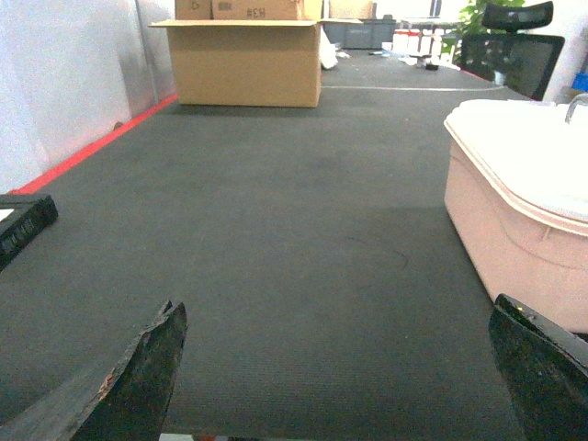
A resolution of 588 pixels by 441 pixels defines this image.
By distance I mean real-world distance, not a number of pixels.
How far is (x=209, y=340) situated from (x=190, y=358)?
0.03 metres

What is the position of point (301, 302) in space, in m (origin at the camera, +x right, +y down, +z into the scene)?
(-0.001, 0.082, 0.419)

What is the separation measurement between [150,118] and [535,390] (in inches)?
46.70

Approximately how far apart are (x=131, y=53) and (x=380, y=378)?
116.0 centimetres

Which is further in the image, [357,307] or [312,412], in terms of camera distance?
[357,307]

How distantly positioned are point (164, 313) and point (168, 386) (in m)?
0.02

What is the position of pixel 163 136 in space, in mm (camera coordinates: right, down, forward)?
(-351, -238, 940)

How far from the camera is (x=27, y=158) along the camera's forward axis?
718 mm

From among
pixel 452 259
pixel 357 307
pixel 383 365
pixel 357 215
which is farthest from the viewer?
pixel 357 215

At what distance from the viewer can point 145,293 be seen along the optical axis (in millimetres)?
436

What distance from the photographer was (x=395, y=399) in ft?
1.08

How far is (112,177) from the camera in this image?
2.370 feet

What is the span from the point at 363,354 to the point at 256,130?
2.456ft

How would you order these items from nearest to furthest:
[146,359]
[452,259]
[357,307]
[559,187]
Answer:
[146,359] → [559,187] → [357,307] → [452,259]

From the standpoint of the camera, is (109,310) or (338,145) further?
(338,145)

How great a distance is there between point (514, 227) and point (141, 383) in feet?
1.16

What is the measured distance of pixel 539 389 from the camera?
0.264ft

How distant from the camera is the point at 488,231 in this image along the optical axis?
1.321ft

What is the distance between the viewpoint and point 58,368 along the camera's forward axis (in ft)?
1.15

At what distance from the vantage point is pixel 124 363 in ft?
0.24

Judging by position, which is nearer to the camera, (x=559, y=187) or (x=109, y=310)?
(x=559, y=187)

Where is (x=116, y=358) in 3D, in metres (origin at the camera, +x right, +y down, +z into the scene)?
(-0.037, 0.026, 0.074)

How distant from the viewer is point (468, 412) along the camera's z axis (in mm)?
324
